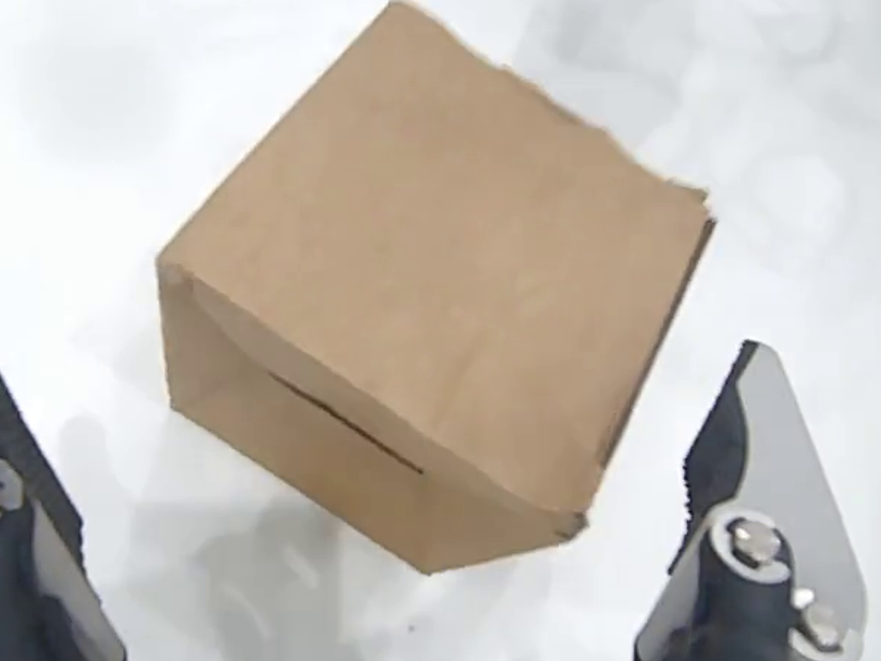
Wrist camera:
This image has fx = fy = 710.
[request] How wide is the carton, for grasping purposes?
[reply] 7.8 cm
